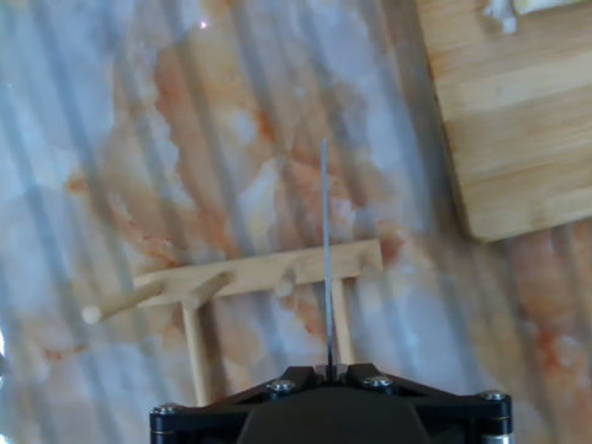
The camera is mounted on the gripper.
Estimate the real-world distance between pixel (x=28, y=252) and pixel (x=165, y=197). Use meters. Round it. 0.10
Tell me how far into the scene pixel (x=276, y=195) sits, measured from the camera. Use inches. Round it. 14
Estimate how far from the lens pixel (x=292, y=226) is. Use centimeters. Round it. 37
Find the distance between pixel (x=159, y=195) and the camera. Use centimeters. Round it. 37
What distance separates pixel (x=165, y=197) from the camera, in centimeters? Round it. 37
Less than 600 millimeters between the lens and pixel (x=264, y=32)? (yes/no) yes
